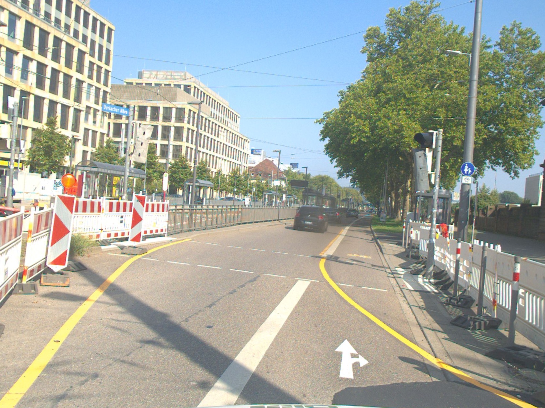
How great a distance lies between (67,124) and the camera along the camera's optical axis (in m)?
70.9

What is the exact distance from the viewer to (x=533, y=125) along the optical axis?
46459 mm

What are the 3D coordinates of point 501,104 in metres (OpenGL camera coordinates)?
(17.17, 7.12, -41.36)

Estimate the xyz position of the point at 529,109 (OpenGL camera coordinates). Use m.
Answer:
(21.77, 7.63, -46.86)

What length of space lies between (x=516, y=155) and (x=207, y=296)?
45.8 metres

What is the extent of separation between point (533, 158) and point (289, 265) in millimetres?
41742

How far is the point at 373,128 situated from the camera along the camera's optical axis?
136ft

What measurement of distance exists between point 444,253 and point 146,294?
947 centimetres

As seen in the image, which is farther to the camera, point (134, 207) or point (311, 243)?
point (311, 243)

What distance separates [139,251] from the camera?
11628 mm

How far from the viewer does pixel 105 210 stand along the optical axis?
1310 centimetres

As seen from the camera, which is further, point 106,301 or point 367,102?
point 367,102

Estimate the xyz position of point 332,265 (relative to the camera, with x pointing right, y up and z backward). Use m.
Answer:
(1.34, -1.31, -12.34)

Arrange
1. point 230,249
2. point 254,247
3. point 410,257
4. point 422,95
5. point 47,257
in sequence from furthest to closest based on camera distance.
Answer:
1. point 422,95
2. point 410,257
3. point 254,247
4. point 230,249
5. point 47,257

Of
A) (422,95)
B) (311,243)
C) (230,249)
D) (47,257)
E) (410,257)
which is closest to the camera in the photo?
(47,257)

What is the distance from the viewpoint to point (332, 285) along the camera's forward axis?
9680mm

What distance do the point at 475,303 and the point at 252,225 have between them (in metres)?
17.7

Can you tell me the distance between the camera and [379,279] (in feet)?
36.3

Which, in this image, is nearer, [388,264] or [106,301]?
[106,301]

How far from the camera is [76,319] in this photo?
5.71 metres

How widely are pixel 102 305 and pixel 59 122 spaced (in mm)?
67773

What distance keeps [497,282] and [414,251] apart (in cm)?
1162

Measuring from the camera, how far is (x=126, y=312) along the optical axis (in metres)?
6.10
